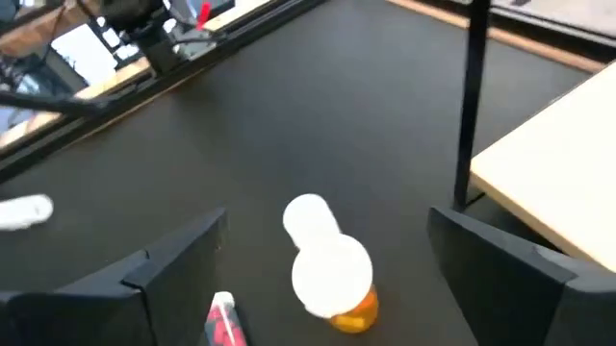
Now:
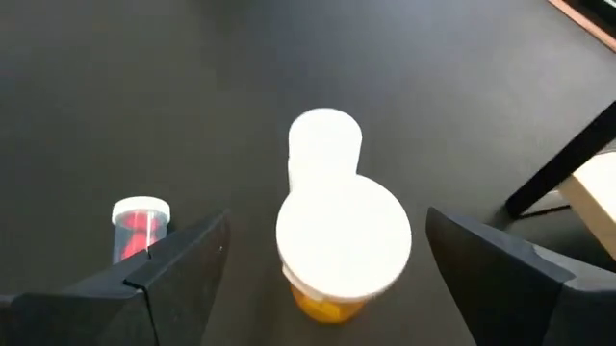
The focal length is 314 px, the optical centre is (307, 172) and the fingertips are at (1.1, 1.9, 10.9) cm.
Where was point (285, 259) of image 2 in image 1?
[304, 302]
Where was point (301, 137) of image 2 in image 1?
[293, 220]
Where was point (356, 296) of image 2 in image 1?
[353, 308]
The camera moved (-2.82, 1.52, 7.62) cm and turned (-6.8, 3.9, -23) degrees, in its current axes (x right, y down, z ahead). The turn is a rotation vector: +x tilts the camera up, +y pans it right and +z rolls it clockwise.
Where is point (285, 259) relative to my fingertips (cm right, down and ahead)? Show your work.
Match in image 1: (304, 302)
Lens distortion: small
Without the rotation = (304, 302) rotated by (6.8, -3.9, 23) degrees = (242, 247)
Parallax in x = 242 − 285 = -43 px
Pixels from centre = 242 − 307 = -65 px
Depth = (focal length × move right − pixels from centre × move ahead) ÷ parallax = (314 × (-2.82) − (-65) × 7.62) ÷ (-43) = (-885.48 − (-495.3)) ÷ (-43) = -390.18 ÷ (-43) = 9.1 cm
Right of the camera = (x − centre x) × depth ÷ focal length = (285 − 307) × 9.1 ÷ 314 = -0.6 cm
Down from the camera = (y − centre y) × depth ÷ focal length = (259 − 172) × 9.1 ÷ 314 = 2.5 cm
From the fingertips = (right, down, depth) − fingertips = (-0.6, 2.5, 9.1) − (1.1, 1.9, 10.9) = (-1.7, 0.6, -1.8) cm
Would the fingertips close on that exact spot? yes
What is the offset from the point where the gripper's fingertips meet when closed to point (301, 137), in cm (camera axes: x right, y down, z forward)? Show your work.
Match in image 1: (293, 220)
Lens distortion: small
Without the rotation = (293, 220) rotated by (6.8, -3.9, 23) degrees = (262, 170)
Parallax in x = 262 − 301 = -39 px
Pixels from centre = 262 − 307 = -45 px
Depth = (focal length × move right − pixels from centre × move ahead) ÷ parallax = (314 × (-2.82) − (-45) × 7.62) ÷ (-39) = (-885.48 − (-342.9)) ÷ (-39) = -542.58 ÷ (-39) = 13.9 cm
Right of the camera = (x − centre x) × depth ÷ focal length = (301 − 307) × 13.9 ÷ 314 = -0.3 cm
Down from the camera = (y − centre y) × depth ÷ focal length = (137 − 172) × 13.9 ÷ 314 = -1.5 cm
From the fingertips = (right, down, depth) − fingertips = (-0.3, -1.5, 13.9) − (1.1, 1.9, 10.9) = (-1.4, -3.4, 3.0) cm
Would the fingertips close on that exact spot? no
